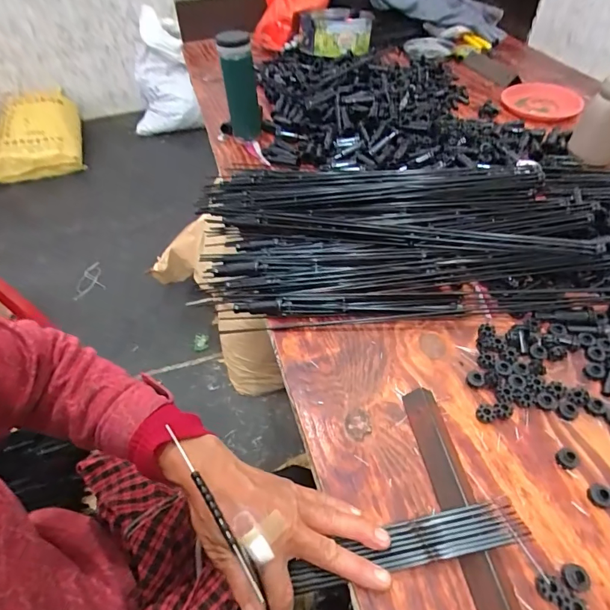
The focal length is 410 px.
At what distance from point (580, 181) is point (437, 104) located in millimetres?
363

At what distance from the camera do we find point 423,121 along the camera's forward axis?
780 mm

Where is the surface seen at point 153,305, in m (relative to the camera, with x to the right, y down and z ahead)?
(-0.621, 0.001, 1.672)

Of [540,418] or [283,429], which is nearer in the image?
[540,418]

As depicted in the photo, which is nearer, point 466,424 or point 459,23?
point 466,424

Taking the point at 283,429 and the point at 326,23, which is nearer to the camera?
the point at 326,23

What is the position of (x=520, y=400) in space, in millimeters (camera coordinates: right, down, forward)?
(231, 102, 439)

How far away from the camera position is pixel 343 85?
36.88 inches

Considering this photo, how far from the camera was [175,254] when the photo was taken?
1.514m

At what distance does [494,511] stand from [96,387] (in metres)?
0.381

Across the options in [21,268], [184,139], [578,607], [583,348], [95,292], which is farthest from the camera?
[184,139]

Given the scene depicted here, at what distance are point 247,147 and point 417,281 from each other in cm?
49.8

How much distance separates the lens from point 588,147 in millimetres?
776

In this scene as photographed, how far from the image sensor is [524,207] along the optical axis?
61.3cm

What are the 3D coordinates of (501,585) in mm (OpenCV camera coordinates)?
(161, 230, 335)

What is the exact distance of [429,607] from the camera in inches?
13.09

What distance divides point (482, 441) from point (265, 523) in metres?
0.231

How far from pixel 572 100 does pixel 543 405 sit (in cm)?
82.8

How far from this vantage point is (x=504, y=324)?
513 millimetres

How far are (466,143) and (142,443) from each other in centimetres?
72.5

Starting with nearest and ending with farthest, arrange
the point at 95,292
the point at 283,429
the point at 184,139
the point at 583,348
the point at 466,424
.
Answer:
the point at 466,424 < the point at 583,348 < the point at 283,429 < the point at 95,292 < the point at 184,139

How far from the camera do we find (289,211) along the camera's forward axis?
65.6 cm

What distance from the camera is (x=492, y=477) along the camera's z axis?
39.4 cm
